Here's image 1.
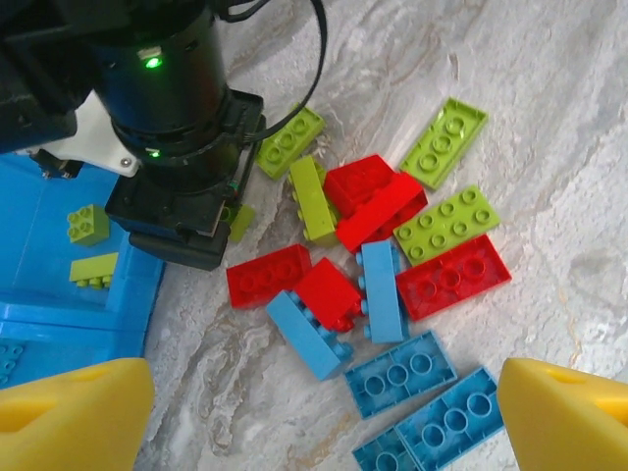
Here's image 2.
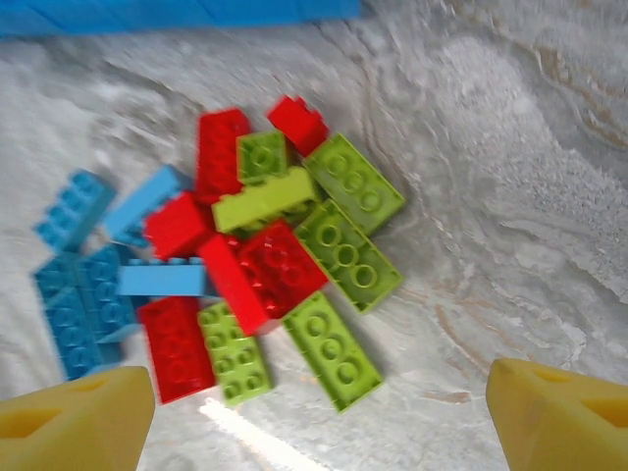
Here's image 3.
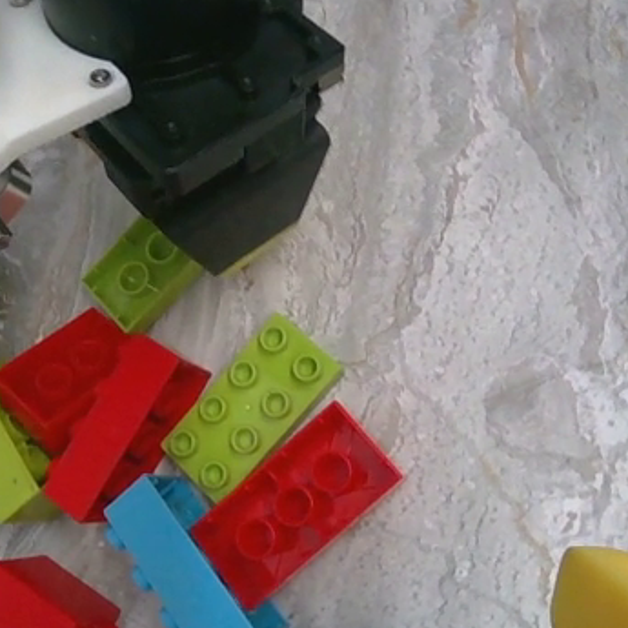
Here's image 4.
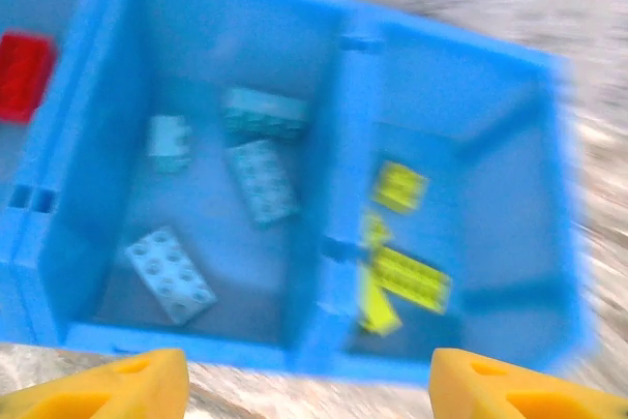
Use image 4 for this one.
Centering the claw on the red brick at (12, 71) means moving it 8 inches left and 2 inches up.
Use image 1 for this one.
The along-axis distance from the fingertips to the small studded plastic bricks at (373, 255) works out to 6 inches.
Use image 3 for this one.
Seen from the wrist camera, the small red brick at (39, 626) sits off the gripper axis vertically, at 5 inches down.
